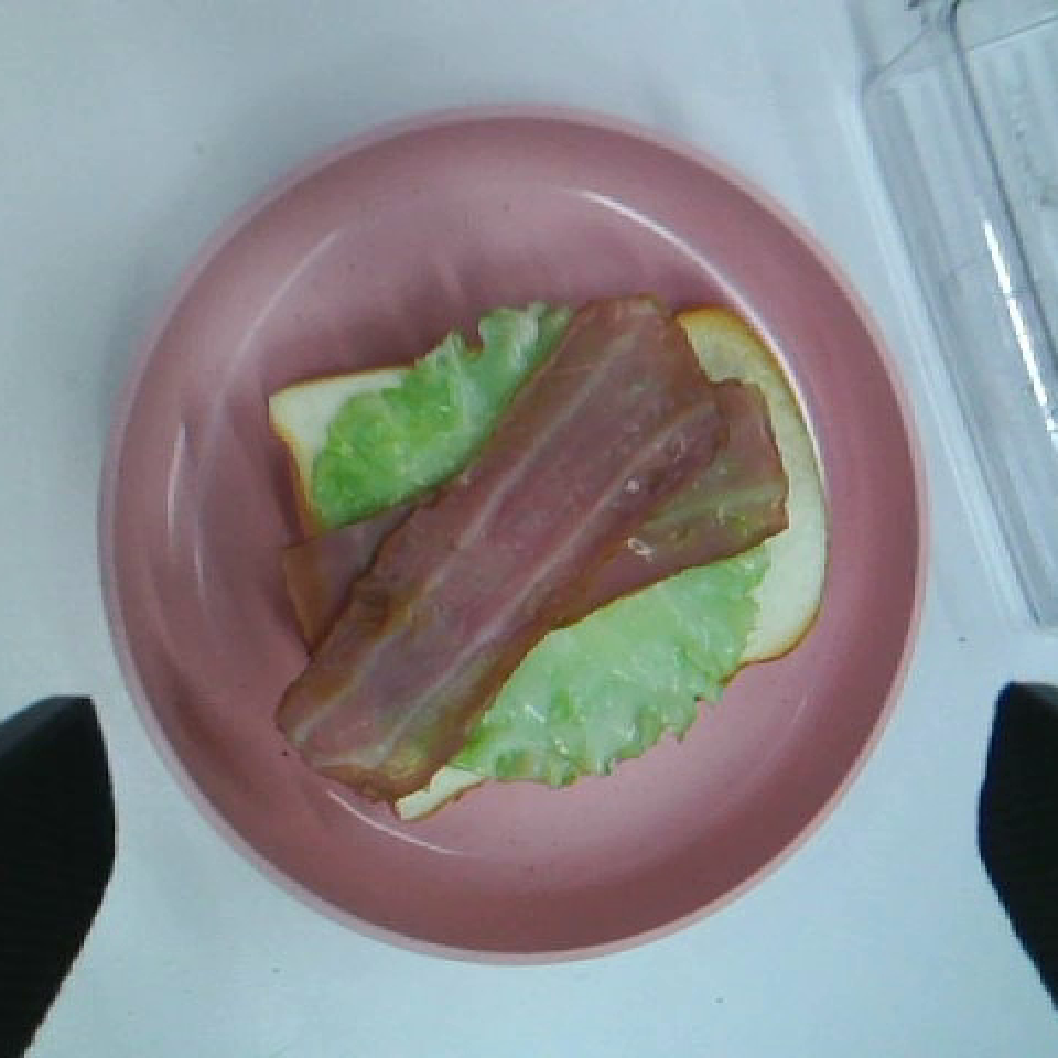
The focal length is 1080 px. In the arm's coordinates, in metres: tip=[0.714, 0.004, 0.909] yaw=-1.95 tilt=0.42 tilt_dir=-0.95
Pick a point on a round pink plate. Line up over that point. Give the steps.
Round pink plate: at (441, 219)
Where the gripper would land: (395, 606)
Gap right in the picture ≈ 0.013 m
Gap up in the picture ≈ 0.097 m
Picture right, in the arm's axes = (cos(yaw), sin(yaw)) = (cos(-1.95), sin(-1.95)) = (-0.370, -0.929)
Picture up, in the arm's axes = (-sin(yaw), cos(yaw)) = (0.929, -0.370)
Move = gap right × picture right + gap up × picture up = 0.013 × (-0.370, -0.929) + 0.097 × (0.929, -0.370) = (0.085, -0.048) m
Goal = tip + move = (0.714, 0.004) + (0.085, -0.048) = (0.799, -0.044) m
Length of the move = √(0.085² + (-0.048)²) = 0.098 m
Lined up to begin with (within 0.02 m)? 0.098 ≥ 0.02, so no
